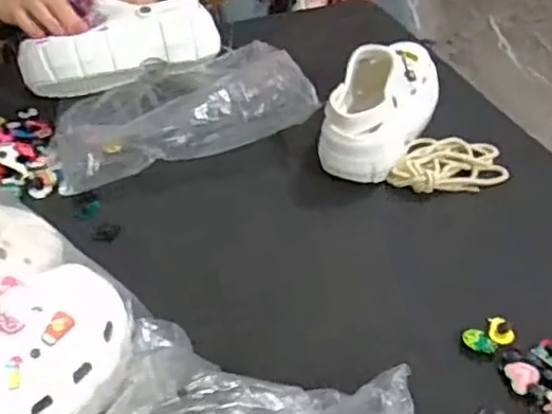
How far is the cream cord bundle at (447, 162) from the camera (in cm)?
78.6
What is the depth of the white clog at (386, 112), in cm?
81.8
